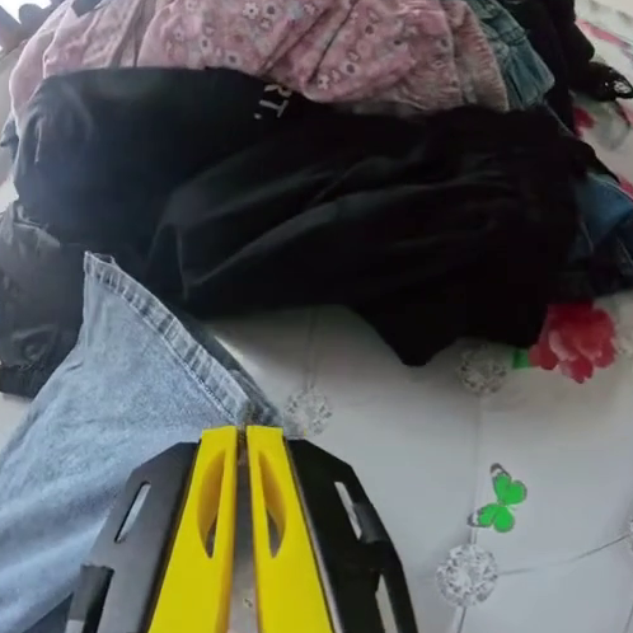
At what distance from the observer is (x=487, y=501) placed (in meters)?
0.17

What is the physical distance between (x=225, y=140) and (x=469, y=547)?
292mm

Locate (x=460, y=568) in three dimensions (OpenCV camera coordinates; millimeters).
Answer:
(85, 121, 151)

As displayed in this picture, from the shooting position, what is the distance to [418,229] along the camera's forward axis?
0.18 metres

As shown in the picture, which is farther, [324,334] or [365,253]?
[324,334]

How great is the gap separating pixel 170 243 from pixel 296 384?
0.13m

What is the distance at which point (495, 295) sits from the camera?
0.632 feet

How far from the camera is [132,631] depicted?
4.0 cm

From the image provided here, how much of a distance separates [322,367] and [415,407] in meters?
0.07

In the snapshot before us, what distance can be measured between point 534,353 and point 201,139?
10.18 inches

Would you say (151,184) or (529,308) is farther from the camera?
(151,184)

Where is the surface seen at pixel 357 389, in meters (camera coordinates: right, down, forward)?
(0.026, 0.044, 0.222)

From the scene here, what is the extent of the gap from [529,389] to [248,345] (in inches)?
7.50

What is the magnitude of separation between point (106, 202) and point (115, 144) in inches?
2.07

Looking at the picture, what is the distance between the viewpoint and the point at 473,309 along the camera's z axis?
198 millimetres

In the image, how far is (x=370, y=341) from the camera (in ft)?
0.79

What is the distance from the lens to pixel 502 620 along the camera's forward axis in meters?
0.13

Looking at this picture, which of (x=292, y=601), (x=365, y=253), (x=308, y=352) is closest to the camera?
(x=292, y=601)

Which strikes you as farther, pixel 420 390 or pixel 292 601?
pixel 420 390

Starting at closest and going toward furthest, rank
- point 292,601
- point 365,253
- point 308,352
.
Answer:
1. point 292,601
2. point 365,253
3. point 308,352

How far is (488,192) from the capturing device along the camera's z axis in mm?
172

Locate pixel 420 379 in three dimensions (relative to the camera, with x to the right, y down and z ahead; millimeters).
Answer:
(64, 35, 218)

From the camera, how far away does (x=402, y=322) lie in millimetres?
205
